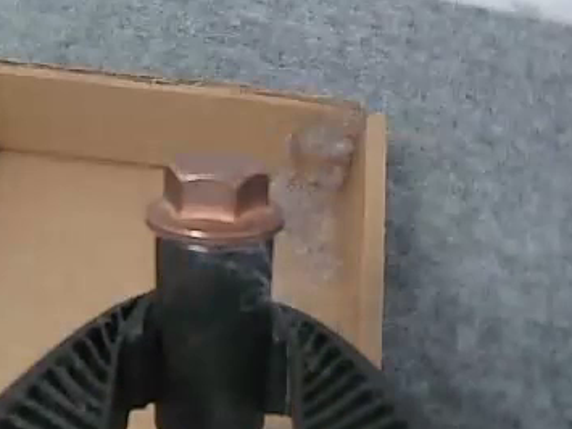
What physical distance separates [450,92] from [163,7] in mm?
148

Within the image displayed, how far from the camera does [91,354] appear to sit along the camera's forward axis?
108 millimetres

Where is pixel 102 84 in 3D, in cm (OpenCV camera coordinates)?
(-6.7, -4.7, 25.9)

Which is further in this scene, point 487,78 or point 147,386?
point 487,78

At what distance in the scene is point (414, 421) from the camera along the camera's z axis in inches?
3.81

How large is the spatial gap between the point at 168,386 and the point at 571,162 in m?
0.247

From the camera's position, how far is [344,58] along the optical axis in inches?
13.67

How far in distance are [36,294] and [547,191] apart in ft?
0.685

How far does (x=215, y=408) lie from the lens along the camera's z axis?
0.397ft

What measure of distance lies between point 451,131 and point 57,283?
0.583 feet

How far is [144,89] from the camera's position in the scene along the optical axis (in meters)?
0.260

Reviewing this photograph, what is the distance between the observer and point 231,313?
0.114 meters

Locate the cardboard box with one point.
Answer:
[13,120]

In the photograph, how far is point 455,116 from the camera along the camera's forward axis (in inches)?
12.87

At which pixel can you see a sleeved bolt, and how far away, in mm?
[208, 263], 110 mm

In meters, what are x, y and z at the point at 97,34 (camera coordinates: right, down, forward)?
(-0.093, -0.089, 0.350)

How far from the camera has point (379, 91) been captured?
0.335 m

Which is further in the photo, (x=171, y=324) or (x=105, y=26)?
(x=105, y=26)

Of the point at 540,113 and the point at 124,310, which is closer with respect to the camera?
the point at 124,310
